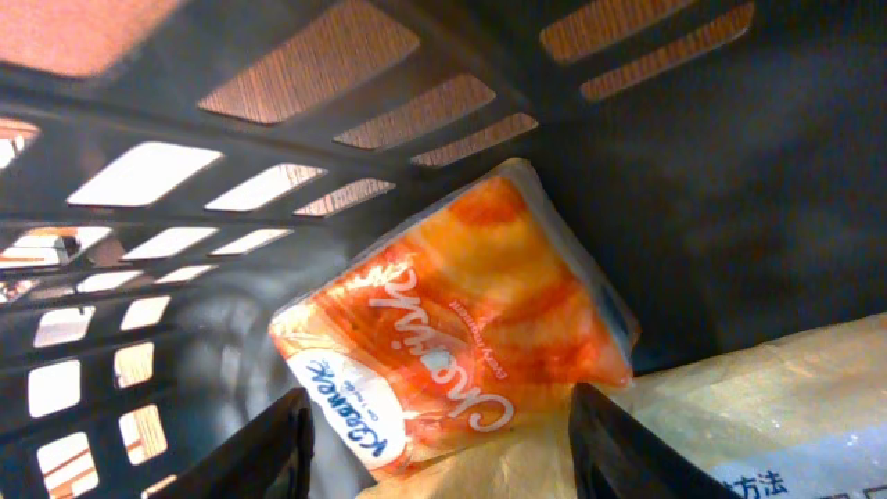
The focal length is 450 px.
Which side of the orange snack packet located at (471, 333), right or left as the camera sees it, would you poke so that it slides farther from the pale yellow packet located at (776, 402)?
Right.
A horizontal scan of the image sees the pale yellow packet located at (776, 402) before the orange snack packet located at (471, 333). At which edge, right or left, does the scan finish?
Left.
